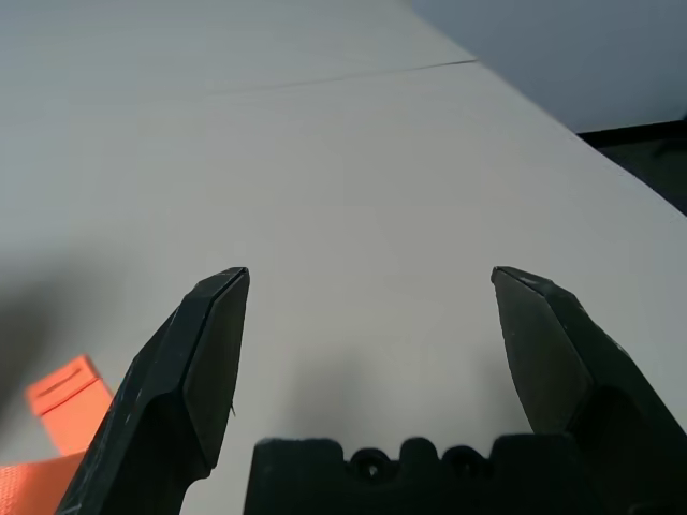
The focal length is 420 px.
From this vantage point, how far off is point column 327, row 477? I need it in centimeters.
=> Roughly 6.0 centimeters from the viewpoint.
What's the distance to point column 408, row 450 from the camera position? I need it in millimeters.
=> 64 millimeters from the camera.
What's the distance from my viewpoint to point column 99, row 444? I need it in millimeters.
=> Somewhere near 68 millimeters.
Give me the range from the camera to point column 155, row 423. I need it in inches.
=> Depth: 3.0 inches.
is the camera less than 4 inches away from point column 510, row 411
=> Nope.
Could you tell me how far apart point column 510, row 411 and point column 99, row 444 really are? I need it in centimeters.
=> ~14.9 centimeters
